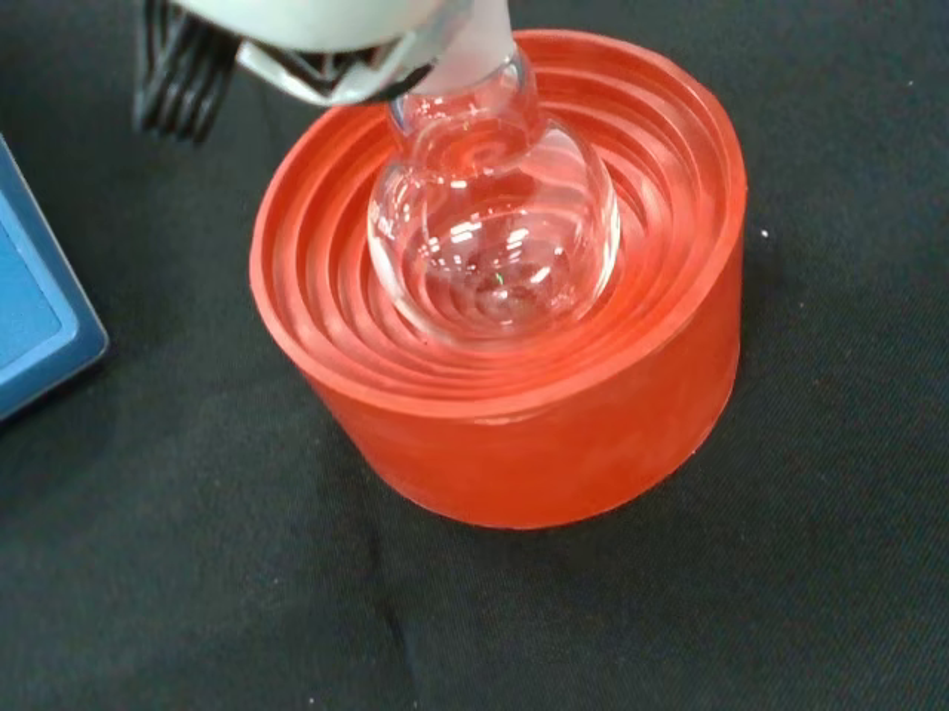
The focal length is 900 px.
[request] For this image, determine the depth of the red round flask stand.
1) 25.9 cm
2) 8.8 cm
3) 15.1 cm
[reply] 3
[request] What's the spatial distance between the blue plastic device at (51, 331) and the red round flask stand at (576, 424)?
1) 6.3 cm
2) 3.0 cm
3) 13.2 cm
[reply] 3
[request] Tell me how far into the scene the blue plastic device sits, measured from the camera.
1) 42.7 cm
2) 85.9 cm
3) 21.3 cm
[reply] 3
